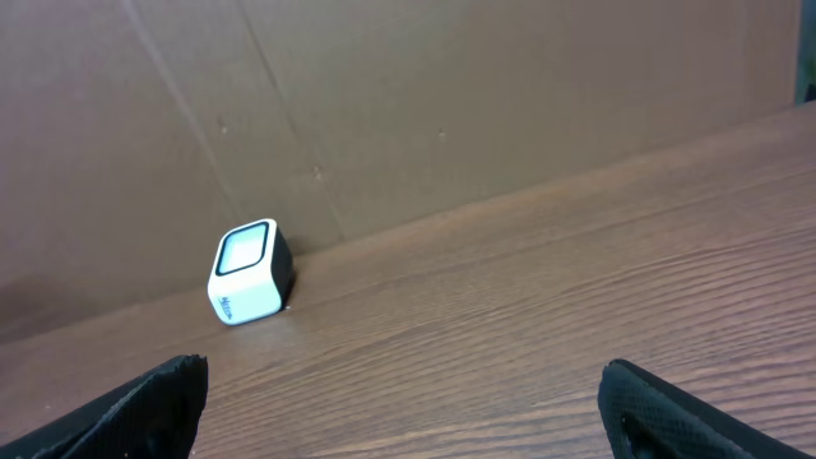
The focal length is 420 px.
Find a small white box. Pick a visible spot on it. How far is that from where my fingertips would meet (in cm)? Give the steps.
Where the fingertips would meet: at (403, 379), depth ~ 9.5 cm
Small white box: at (250, 282), depth ~ 50.5 cm
Forward = object depth - fingertip depth = 50.5 - 9.5 = 41.0 cm
Right of the fingertips ~ -18.8 cm
Down from the fingertips ~ 3.2 cm
Total distance = sqrt(forward**2 + right**2 + down**2) = sqrt(41.0**2 + (-18.8)**2 + 3.2**2) = 45.2 cm
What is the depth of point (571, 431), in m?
0.26
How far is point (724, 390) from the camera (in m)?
0.25
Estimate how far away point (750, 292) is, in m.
0.31
